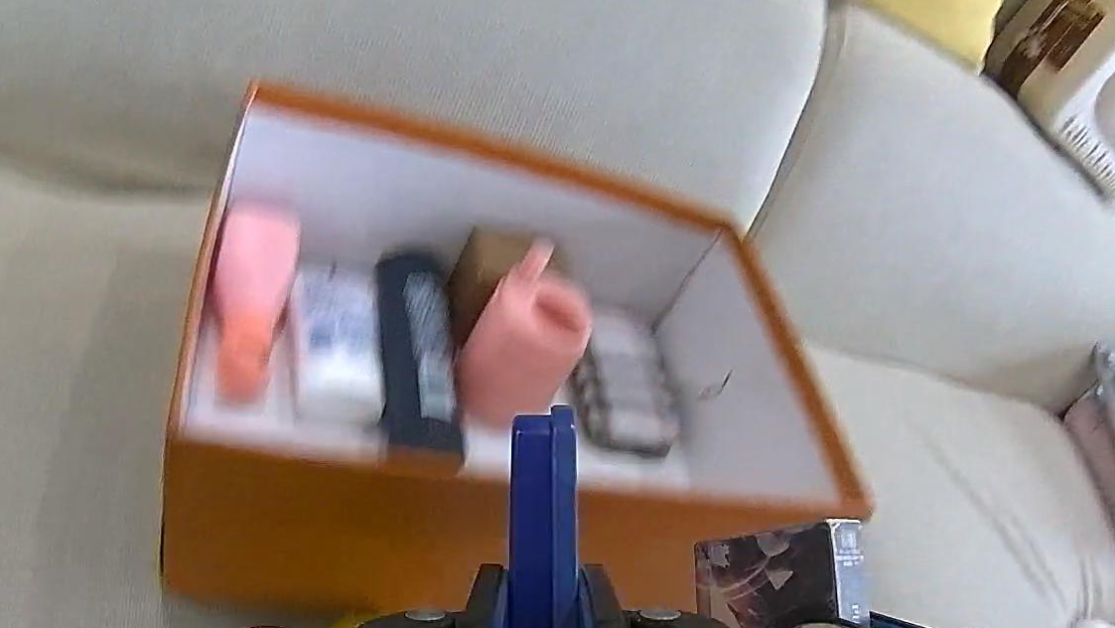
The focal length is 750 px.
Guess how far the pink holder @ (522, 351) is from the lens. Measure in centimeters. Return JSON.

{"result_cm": 37.6}

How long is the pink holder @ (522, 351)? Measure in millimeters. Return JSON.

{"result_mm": 90}

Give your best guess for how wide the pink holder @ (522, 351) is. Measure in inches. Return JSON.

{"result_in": 2.1}

